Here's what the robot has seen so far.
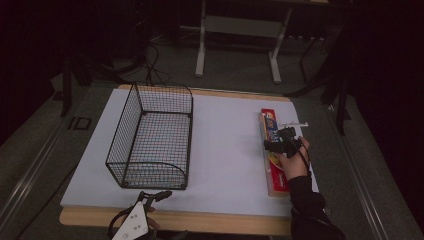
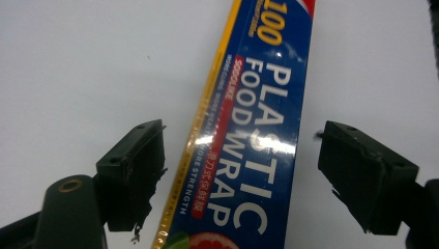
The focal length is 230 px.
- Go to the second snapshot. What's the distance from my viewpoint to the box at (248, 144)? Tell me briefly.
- 11.0 centimetres or so.
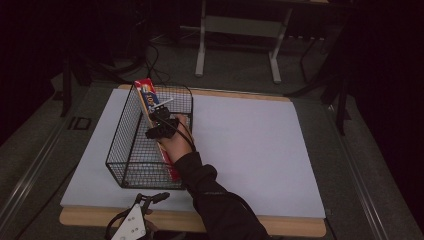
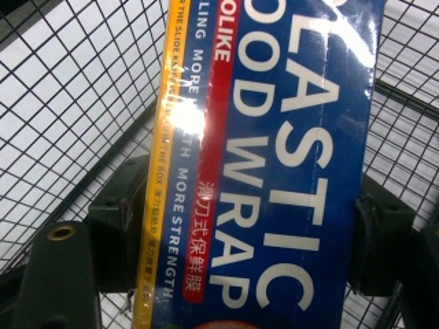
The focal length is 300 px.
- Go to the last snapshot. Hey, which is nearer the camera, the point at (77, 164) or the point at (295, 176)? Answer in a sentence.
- It looks like the point at (295, 176) is nearer.
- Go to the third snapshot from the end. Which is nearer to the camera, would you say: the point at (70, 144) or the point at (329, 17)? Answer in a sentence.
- The point at (70, 144) is nearer.
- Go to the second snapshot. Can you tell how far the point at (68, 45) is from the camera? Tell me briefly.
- Close to 19.8 centimetres.
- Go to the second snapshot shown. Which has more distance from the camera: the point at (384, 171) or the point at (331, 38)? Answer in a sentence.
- The farther one is the point at (331, 38).
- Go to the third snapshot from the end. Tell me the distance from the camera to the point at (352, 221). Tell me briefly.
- Somewhere near 14.8 centimetres.
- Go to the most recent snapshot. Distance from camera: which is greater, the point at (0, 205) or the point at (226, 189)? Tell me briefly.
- The point at (0, 205).
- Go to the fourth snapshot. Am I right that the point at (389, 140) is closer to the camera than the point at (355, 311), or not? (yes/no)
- No
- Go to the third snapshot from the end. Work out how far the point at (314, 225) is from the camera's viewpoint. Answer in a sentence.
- It's about 14.6 centimetres away.
